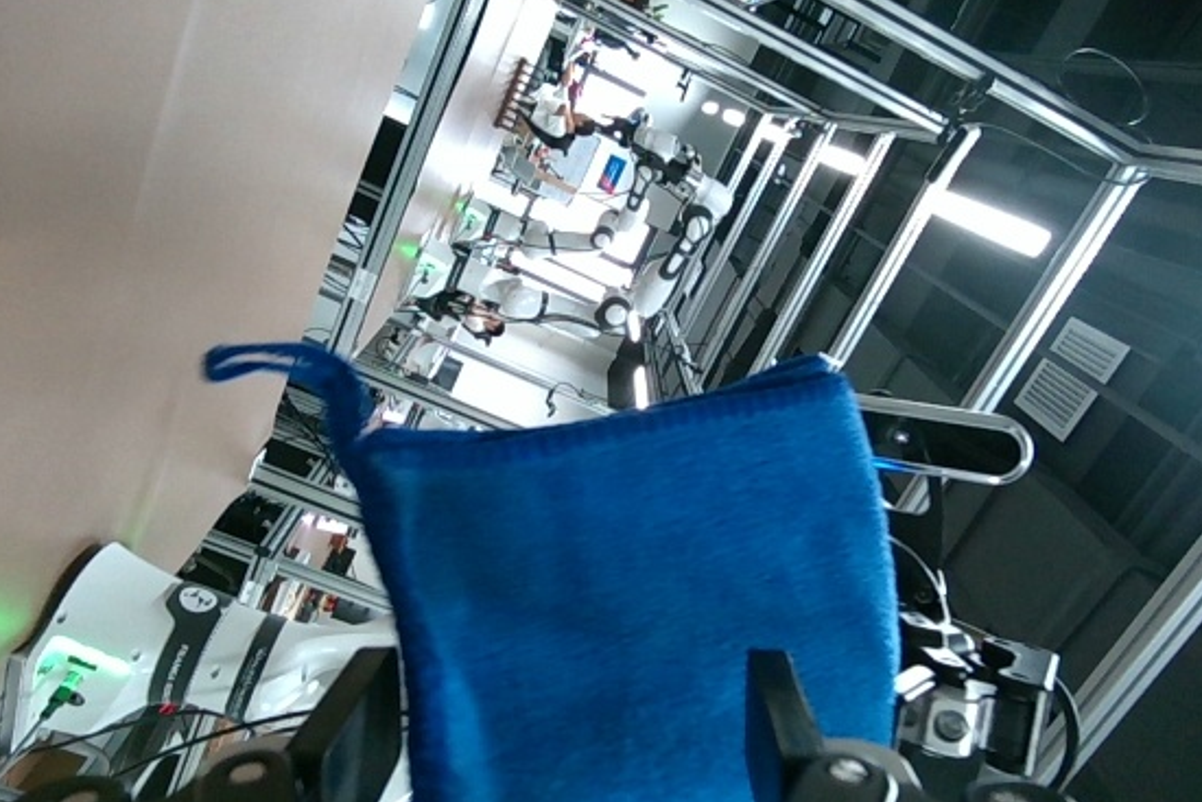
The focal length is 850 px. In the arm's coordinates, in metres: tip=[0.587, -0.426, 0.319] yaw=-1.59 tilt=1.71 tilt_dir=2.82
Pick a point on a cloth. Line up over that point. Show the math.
Cloth: at (641, 610)
Where the gripper would land: (572, 718)
Gap right in the image: about 0.022 m
Gap up in the image: about -0.010 m (as if seen from straight overhead; perspective puts the point's pixel above the landing spot)
Image right, in the arm's axes = (cos(yaw), sin(yaw)) = (cos(-1.59), sin(-1.59)) = (-0.019, -1.000)
Image up, in the arm's axes = (-sin(yaw), cos(yaw)) = (1.000, -0.019)
Move = gap right * image right + gap up * image up = 0.022 * (-0.019, -1.000) + (-0.010) * (1.000, -0.019) = (-0.010, -0.022) m
Goal = tip + move = (0.587, -0.426) + (-0.010, -0.022) = (0.577, -0.448) m
Distance to move = sqrt((-0.010)^2 + (-0.022)^2) = 0.024 m
Already lined up (within 0.02 m)? 0.024 >= 0.02, so no
